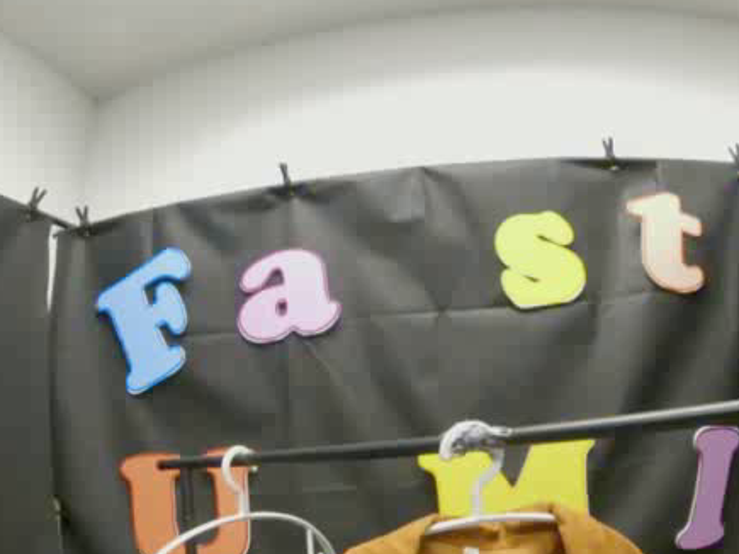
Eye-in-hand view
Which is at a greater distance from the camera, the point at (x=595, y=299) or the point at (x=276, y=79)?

the point at (x=276, y=79)

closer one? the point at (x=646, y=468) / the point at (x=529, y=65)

the point at (x=646, y=468)

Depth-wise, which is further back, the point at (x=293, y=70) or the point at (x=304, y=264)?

the point at (x=293, y=70)

